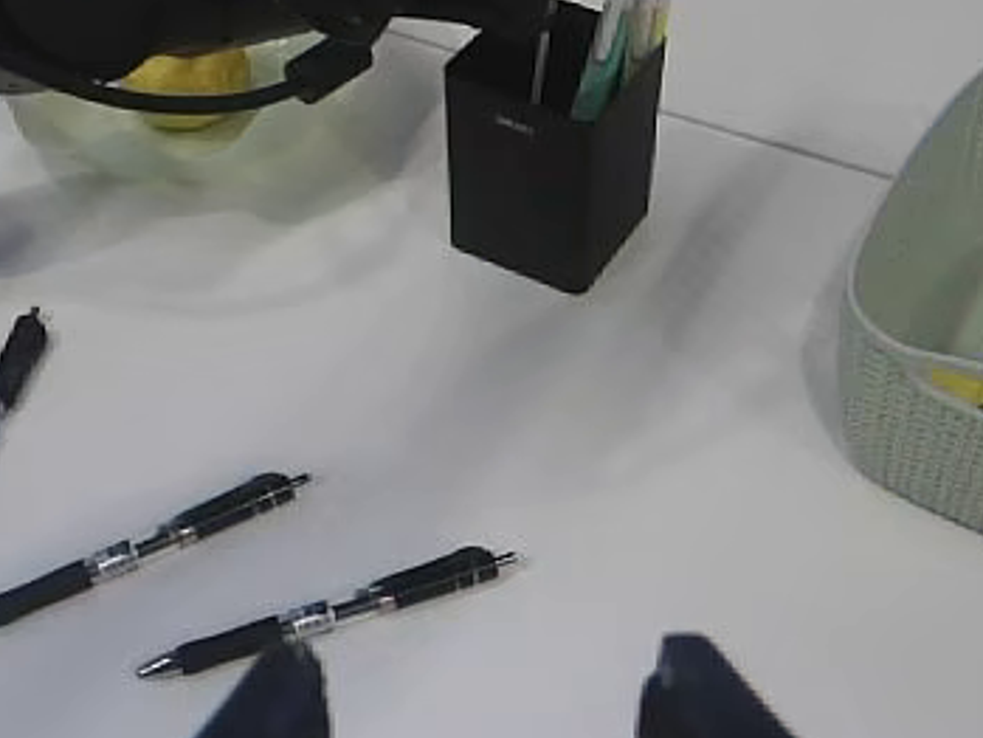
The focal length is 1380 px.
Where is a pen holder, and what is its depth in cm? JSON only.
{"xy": [547, 187], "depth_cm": 60.4}
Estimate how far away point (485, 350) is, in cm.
62.3
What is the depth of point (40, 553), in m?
0.553
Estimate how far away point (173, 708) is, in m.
0.505
